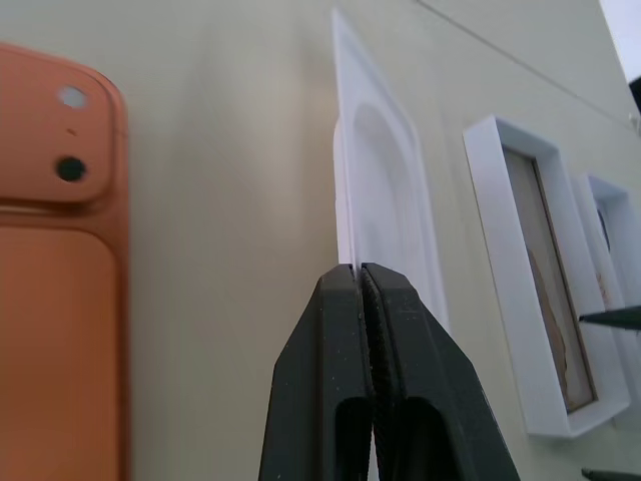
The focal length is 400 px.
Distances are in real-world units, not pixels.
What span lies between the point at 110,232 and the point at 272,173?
0.069 metres

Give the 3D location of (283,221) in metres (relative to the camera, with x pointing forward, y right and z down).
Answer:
(0.156, -0.014, -0.008)

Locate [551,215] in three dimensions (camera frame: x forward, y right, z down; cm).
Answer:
(29.9, 17.6, -2.0)

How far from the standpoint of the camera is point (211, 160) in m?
0.144

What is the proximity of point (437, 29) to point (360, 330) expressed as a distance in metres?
0.284

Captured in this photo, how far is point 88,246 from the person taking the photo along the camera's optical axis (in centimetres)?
10.2

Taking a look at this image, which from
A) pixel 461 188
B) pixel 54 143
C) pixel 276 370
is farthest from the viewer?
pixel 461 188

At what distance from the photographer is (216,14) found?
16.6 cm

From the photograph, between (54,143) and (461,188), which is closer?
(54,143)

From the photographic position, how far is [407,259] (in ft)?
0.556

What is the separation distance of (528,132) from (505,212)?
0.081m

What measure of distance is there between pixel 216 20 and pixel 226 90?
0.034 m

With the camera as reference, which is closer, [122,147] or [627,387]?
[122,147]

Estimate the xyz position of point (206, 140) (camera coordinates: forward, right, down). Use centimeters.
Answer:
(14.5, -4.2, -3.7)

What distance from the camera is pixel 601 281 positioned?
294mm

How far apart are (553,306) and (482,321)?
8.2 cm

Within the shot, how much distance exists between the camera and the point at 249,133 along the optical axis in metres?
0.158

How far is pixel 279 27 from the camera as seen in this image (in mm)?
186

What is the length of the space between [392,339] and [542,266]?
0.815ft

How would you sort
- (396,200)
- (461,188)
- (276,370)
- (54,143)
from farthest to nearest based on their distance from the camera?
(461,188), (396,200), (54,143), (276,370)

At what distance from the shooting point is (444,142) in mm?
245

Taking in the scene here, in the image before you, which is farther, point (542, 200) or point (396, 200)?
point (542, 200)

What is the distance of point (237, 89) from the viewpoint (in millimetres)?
161
